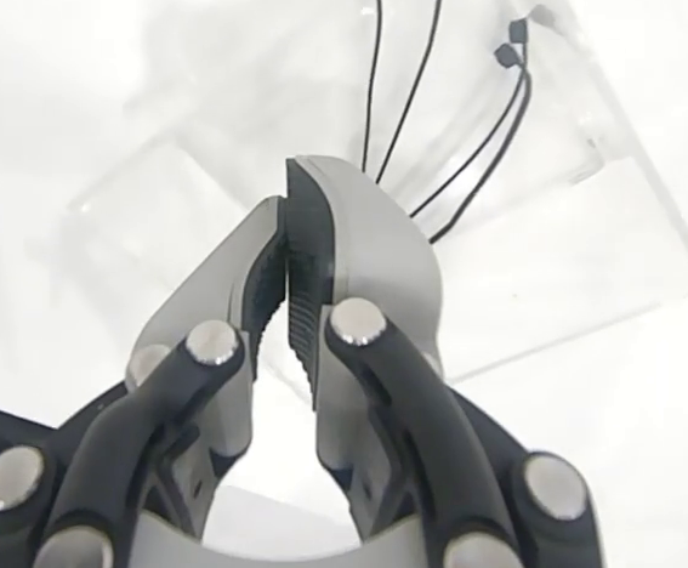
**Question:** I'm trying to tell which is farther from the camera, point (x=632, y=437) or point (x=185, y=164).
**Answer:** point (x=632, y=437)

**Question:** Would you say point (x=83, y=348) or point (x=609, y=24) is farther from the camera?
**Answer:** point (x=83, y=348)

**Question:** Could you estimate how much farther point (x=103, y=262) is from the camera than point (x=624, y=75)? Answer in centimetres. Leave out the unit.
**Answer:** 3.9

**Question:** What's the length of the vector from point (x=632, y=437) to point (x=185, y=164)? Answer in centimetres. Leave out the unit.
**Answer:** 20.1

